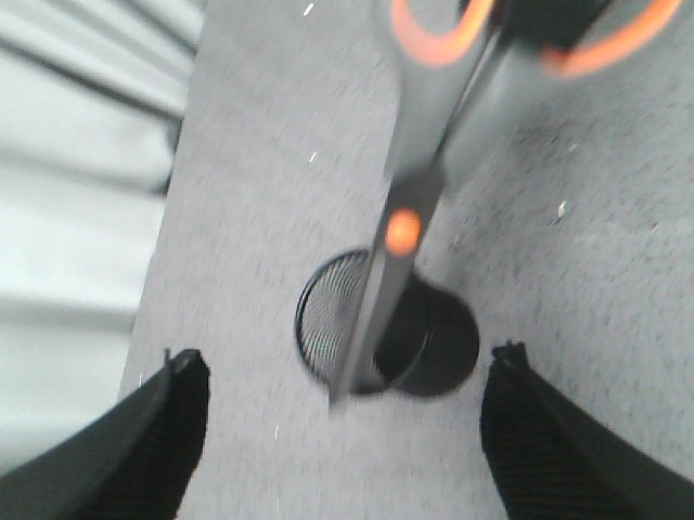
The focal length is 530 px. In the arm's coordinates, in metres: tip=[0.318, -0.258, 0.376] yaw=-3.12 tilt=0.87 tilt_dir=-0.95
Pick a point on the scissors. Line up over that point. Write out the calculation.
Scissors: at (471, 80)
Spot straight below the gripper: (573, 416)
Error right in the picture ~ 0.026 m (measured in the arm's xy plane; from this camera angle, the point appears left of the landing spot)
Error up in the picture ~ 0.081 m
Picture right, in the arm's axes = (cos(yaw), sin(yaw)) = (cos(-3.12), sin(-3.12)) = (-1.000, -0.022)
Picture up, in the arm's axes = (-sin(yaw), cos(yaw)) = (0.022, -1.000)
Move = error right * picture right + error up * picture up = 0.026 * (-1.000, -0.022) + 0.081 * (0.022, -1.000) = (-0.024, -0.082) m
Goal = tip + move = (0.318, -0.258) + (-0.024, -0.082) = (0.294, -0.340) m
Length of the move = sqrt((-0.024)**2 + (-0.082)**2) = 0.085 m
Lined up to begin with (within 0.02 m)? 0.085 >= 0.02, so no
